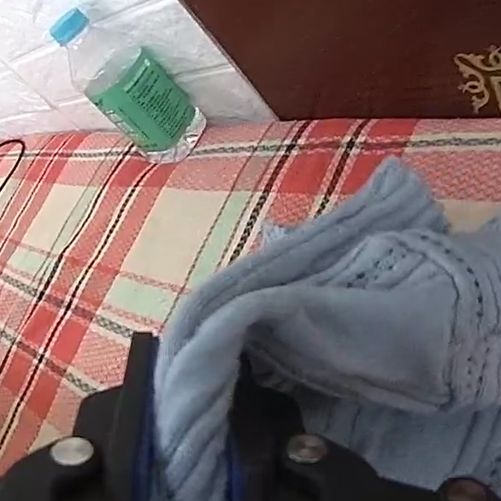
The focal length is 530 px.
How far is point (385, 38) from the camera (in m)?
0.257
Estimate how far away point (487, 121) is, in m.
0.259
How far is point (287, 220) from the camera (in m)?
0.316
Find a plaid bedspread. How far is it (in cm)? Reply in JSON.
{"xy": [69, 253], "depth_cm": 47.4}
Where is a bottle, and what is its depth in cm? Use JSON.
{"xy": [126, 83], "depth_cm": 40.3}
